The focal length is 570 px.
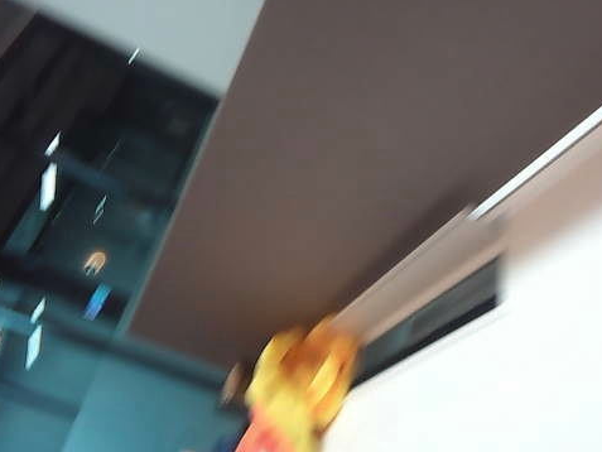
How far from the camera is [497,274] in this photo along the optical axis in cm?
61.7

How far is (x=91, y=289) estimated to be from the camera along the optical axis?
12.964 feet

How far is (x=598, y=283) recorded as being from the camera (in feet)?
1.568

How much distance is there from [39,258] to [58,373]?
34.14 inches

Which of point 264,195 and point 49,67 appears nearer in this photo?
point 264,195

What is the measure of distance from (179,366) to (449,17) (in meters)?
3.037

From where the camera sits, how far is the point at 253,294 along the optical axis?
934 mm

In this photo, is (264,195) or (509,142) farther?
(264,195)

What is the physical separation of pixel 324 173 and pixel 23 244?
12.895ft

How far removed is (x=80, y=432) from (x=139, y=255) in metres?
1.482

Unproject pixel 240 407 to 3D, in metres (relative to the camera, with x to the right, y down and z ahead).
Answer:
(-0.120, 0.360, 1.126)

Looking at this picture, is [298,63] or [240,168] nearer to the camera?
[298,63]

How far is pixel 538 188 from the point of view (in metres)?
0.613

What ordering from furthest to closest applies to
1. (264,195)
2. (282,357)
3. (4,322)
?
1. (4,322)
2. (282,357)
3. (264,195)

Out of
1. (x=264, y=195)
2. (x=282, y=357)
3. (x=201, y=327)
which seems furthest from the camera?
(x=201, y=327)

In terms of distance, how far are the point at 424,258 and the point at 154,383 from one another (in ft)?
9.129

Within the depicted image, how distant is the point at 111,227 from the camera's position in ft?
13.970

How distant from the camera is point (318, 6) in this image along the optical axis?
0.507m

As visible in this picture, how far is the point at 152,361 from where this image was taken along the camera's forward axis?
3245 millimetres

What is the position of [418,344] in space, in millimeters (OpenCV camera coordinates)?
(146, 147, 717)

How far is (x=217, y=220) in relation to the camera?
78.6 cm

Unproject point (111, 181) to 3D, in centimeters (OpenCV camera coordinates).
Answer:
(-146.5, -34.6, 442.1)

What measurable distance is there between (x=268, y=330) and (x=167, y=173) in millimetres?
3727
